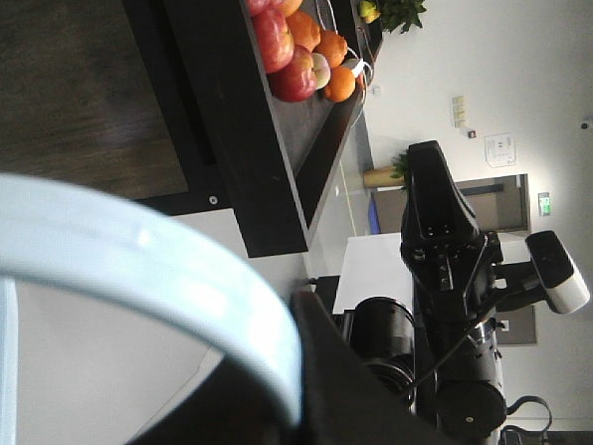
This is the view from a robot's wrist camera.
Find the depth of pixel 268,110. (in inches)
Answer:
Pixel 268,110 lies at roughly 25 inches from the camera.
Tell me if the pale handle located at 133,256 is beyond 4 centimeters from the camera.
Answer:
Yep.
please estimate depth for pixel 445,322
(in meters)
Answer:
From where the picture was taken, pixel 445,322 is about 0.38 meters away.
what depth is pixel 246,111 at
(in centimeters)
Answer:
The estimated depth of pixel 246,111 from the camera is 64 centimeters.
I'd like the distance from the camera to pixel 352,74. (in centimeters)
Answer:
From the viewpoint of this photo, pixel 352,74 is 133 centimeters away.
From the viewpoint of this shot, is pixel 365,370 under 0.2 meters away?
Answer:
Yep.
